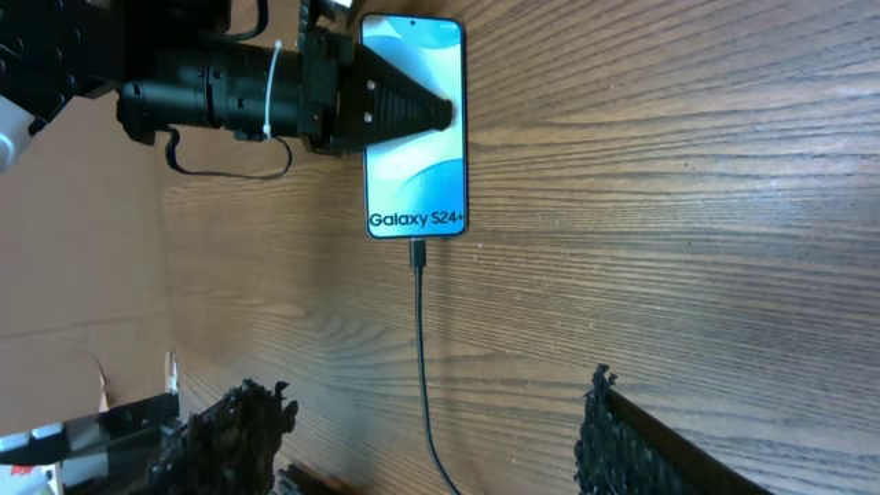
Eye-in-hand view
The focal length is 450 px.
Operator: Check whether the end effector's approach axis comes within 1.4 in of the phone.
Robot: Yes
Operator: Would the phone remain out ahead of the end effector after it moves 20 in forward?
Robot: No
